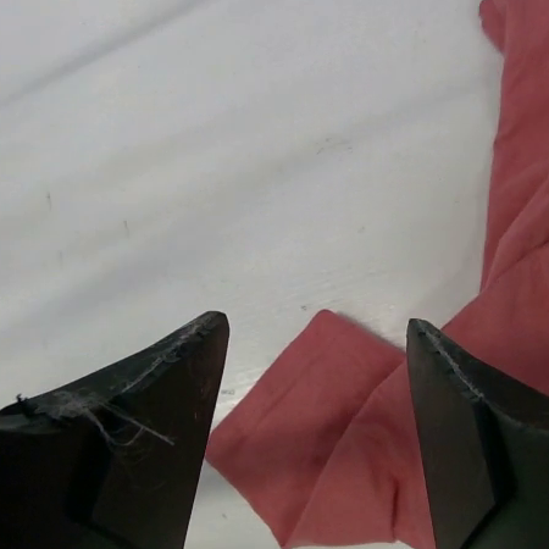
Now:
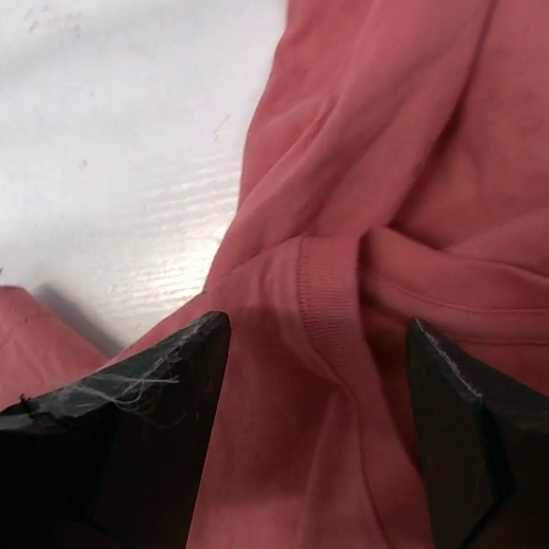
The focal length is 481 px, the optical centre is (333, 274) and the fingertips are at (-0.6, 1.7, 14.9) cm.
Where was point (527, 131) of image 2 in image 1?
out of view
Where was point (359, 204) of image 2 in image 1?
out of view
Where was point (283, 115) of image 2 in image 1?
[516, 177]
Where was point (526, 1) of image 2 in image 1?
out of view
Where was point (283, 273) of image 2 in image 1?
[548, 264]
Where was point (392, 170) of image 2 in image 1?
out of view
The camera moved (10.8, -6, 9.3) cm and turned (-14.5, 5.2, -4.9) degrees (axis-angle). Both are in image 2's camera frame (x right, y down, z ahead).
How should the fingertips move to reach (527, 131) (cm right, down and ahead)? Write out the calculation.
In image 1: out of view, so can't triangulate
Estimated depth ~ 14.9 cm
Right of the camera = (x - centre x) * depth / focal length = (527 - 333) * 14.9 / 481 = 6.0 cm
Down from the camera = (y - centre y) * depth / focal length = (131 - 274) * 14.9 / 481 = -4.4 cm
From the fingertips = (right, down, depth) - fingertips = (6.0, -4.4, 14.9) - (-0.6, 1.7, 14.9) = (6.6, -6.1, 0.0) cm
Between the fingers? no
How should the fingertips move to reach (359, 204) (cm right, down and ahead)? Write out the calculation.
In image 1: out of view, so can't triangulate
Estimated depth ~ 15.9 cm
Right of the camera = (x - centre x) * depth / focal length = (359 - 333) * 15.9 / 481 = 0.9 cm
Down from the camera = (y - centre y) * depth / focal length = (204 - 274) * 15.9 / 481 = -2.3 cm
From the fingertips = (right, down, depth) - fingertips = (0.9, -2.3, 15.9) - (-0.6, 1.7, 14.9) = (1.5, -4.0, 1.0) cm
Between the fingers? no
